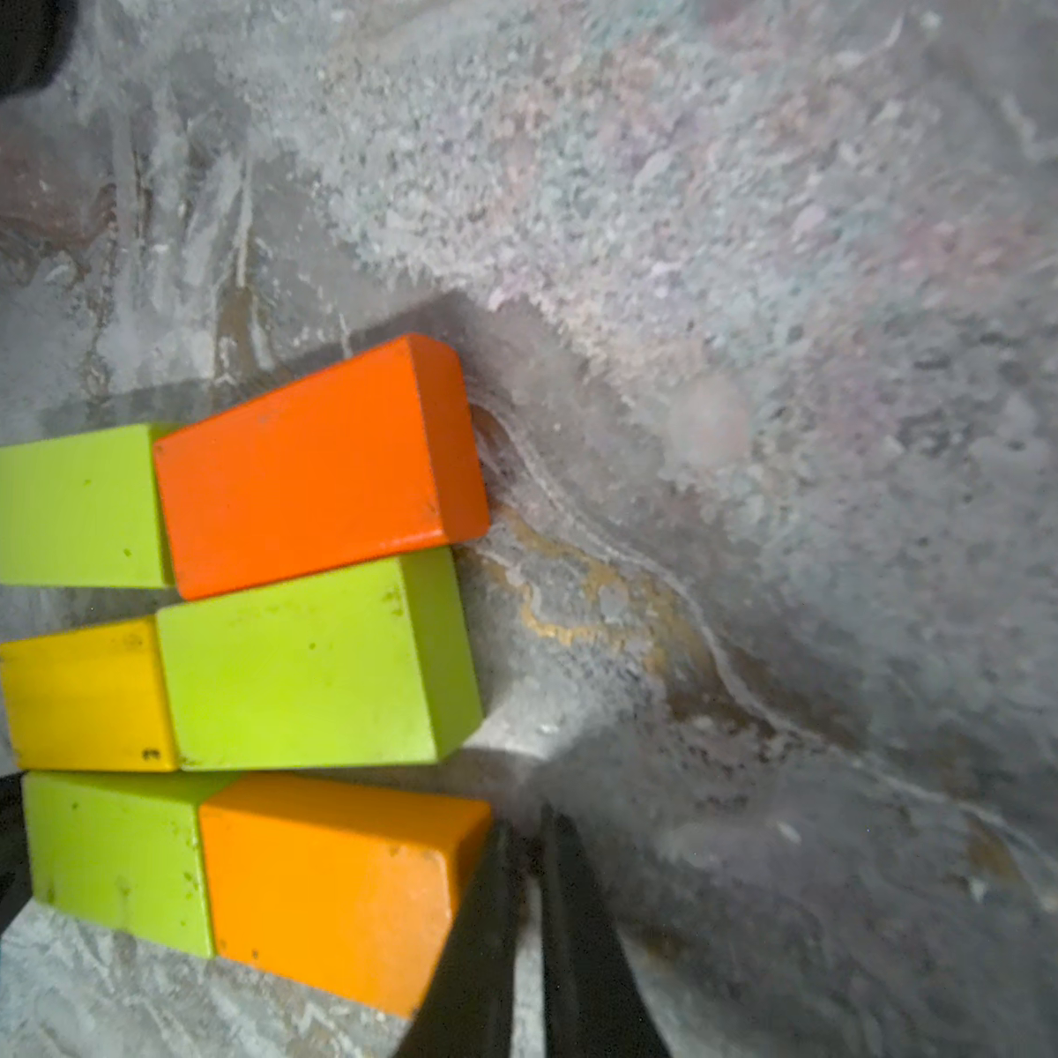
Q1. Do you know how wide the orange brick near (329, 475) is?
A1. 2.7 cm

